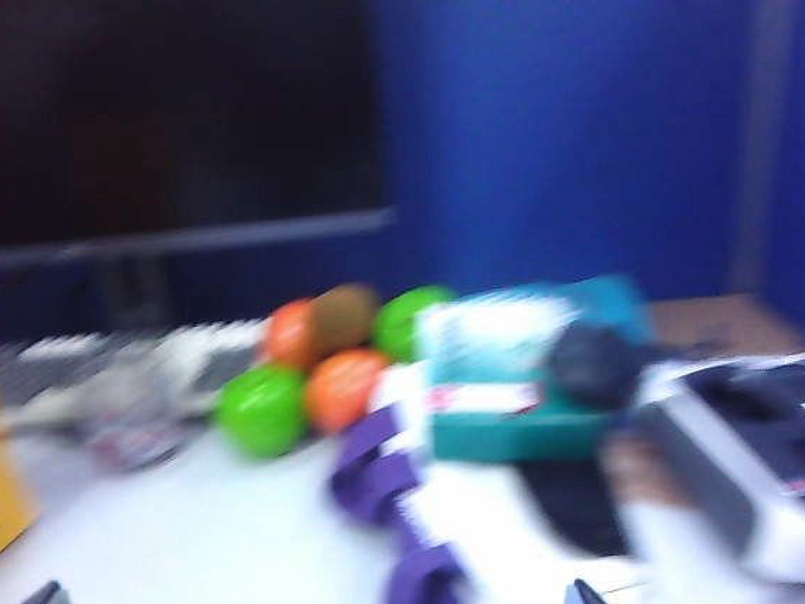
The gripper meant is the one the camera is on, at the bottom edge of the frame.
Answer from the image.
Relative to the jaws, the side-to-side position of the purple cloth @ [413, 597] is 0.024 metres to the right.
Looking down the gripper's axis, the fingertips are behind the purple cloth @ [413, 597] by 0.146 metres.
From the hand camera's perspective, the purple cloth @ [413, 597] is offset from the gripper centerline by 0.196 metres down.
